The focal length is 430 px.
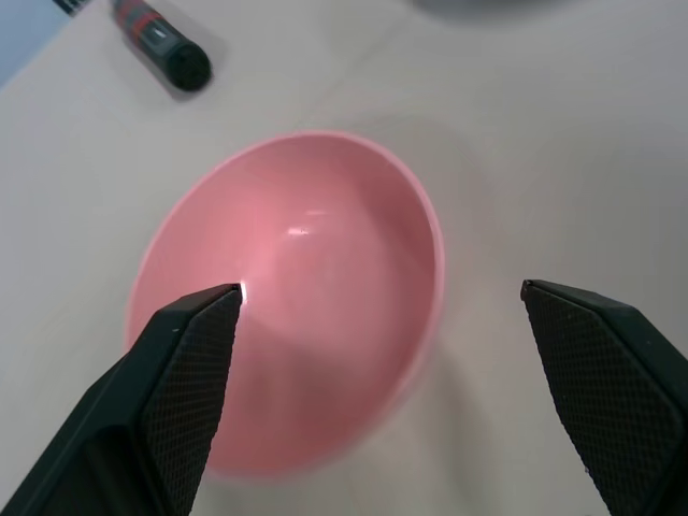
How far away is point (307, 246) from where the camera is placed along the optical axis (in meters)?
0.221

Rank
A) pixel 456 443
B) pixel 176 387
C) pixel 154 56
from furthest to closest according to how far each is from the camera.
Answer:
pixel 154 56 > pixel 456 443 > pixel 176 387

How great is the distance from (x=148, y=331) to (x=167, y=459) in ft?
0.068

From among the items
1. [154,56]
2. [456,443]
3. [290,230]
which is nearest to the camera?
[456,443]

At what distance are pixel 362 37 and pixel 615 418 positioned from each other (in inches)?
10.92

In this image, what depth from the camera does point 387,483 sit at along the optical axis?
169 millimetres

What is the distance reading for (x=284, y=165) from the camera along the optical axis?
0.206 m

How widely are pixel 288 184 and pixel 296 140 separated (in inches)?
0.99

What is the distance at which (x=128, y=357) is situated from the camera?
66 mm

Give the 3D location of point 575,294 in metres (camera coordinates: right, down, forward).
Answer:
(0.046, 0.007, 0.085)

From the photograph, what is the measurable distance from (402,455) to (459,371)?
0.041 m

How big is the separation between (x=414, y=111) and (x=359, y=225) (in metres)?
0.075

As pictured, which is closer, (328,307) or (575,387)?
(575,387)

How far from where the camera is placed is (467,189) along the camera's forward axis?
19.9cm

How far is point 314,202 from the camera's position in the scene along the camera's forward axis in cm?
21.8

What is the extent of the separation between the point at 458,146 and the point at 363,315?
0.096 metres

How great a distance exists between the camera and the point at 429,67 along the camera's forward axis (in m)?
0.245

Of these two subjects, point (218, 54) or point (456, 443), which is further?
point (218, 54)

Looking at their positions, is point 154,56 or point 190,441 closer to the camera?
point 190,441

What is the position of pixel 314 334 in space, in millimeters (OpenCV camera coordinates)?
(-16, 36, 207)

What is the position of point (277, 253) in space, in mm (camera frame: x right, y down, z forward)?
(-36, -4, 224)

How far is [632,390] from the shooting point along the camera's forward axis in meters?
0.064

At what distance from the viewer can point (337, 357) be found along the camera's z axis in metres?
0.198
